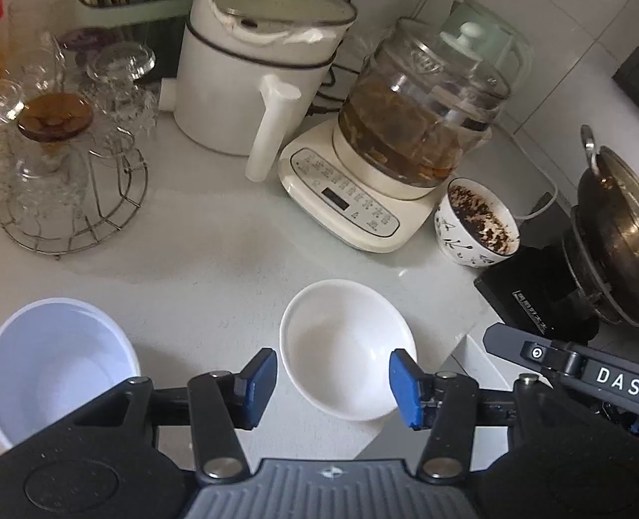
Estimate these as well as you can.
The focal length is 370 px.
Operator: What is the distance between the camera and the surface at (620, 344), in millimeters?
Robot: 563 mm.
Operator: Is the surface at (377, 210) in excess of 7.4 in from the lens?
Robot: Yes.
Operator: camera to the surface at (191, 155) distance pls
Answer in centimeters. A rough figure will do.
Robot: 40 cm.
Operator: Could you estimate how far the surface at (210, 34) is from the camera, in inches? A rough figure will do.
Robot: 12 in.
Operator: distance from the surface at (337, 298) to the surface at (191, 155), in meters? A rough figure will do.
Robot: 0.23 m.
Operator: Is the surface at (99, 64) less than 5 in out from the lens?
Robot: No.
